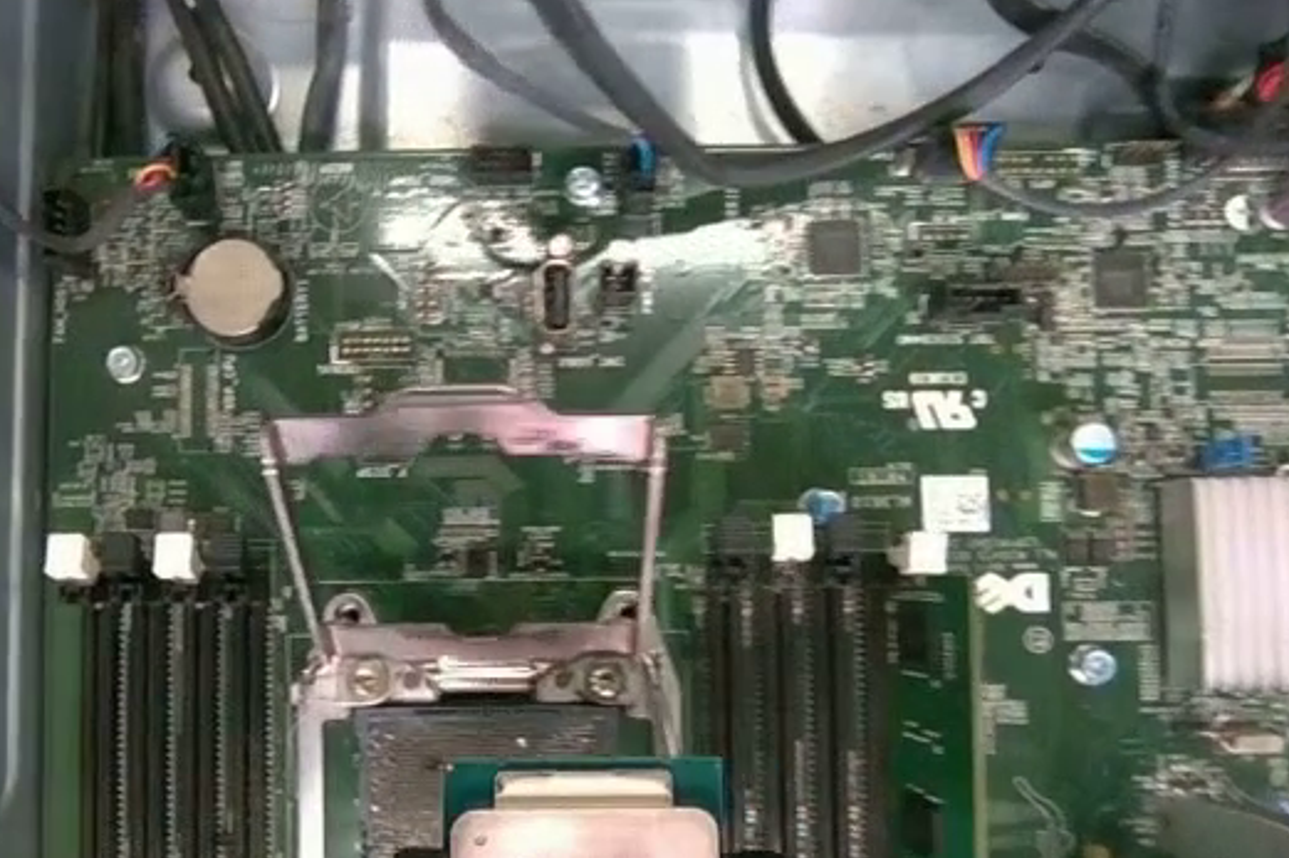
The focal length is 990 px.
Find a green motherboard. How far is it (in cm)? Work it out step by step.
Location: (963, 379)
Edges: (92, 583), (1161, 583)
Size in the image = 1161 - 92 = 1069 px
Physical size ~ 21.1 cm
Distance = focal length * physical size / size in the image = 990 * 21.1 / 1069 = 19.5 cm
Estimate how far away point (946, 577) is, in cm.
17.1
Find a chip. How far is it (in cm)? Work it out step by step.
Location: (1121, 273)
Edges: (1123, 248), (1123, 310)
Size in the image = 310 - 248 = 62 px
Physical size ~ 1.3 cm
Distance = focal length * physical size / size in the image = 990 * 1.3 / 62 = 20.8 cm
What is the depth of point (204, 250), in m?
0.20
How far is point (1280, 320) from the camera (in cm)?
19.8
